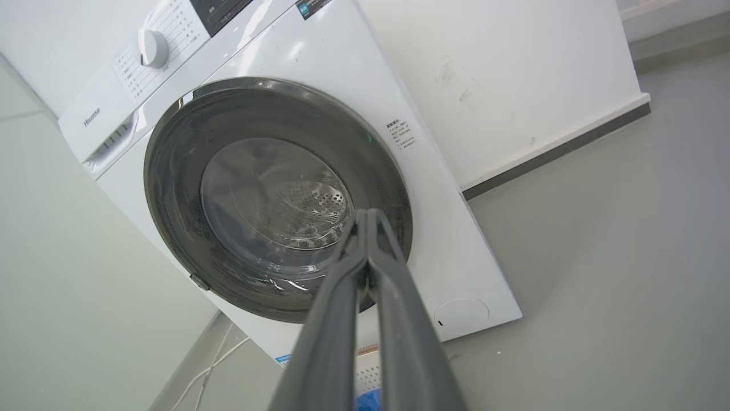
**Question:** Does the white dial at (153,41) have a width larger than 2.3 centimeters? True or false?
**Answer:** true

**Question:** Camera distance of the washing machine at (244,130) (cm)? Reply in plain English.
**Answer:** The z-distance from the camera to the washing machine at (244,130) is 43.8 centimeters.

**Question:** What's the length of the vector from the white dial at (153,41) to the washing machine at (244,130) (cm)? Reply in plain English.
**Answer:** The white dial at (153,41) and the washing machine at (244,130) are 18.6 centimeters apart.

